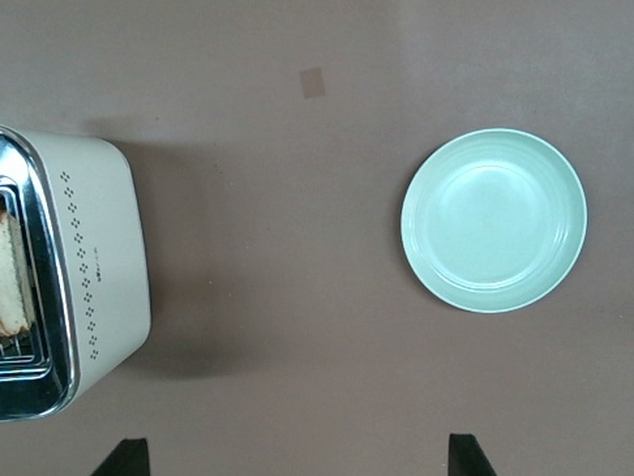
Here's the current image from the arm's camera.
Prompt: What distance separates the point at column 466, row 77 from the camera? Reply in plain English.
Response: The distance between the camera and the point at column 466, row 77 comes out to 54.4cm.

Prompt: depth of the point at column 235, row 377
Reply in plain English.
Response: The point at column 235, row 377 sits 60.7cm from the camera.

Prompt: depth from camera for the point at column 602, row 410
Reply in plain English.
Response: The estimated depth of the point at column 602, row 410 from the camera is 58.0cm.

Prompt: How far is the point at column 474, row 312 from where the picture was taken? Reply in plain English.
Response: Looking through the camera, the point at column 474, row 312 is about 57.6cm away.

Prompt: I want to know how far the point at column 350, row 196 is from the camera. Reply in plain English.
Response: Seen from the camera, the point at column 350, row 196 lies at a depth of 56.9cm.

